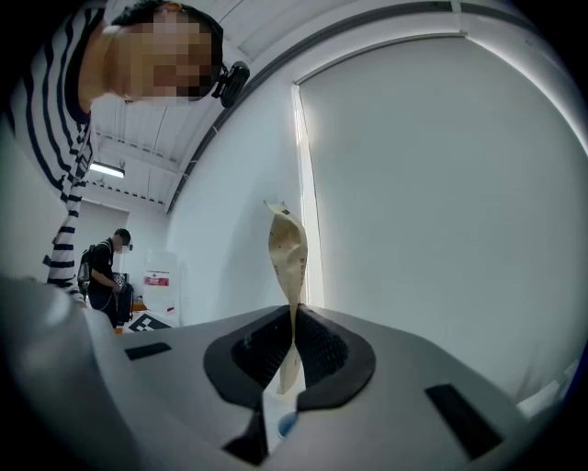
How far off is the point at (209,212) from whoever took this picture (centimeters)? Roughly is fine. 67
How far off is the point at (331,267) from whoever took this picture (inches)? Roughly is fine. 15
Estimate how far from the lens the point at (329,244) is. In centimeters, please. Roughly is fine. 40
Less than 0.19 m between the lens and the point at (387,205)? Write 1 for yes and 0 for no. 0
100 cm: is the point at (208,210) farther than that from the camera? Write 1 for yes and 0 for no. 0
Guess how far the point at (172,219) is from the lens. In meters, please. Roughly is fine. 1.82
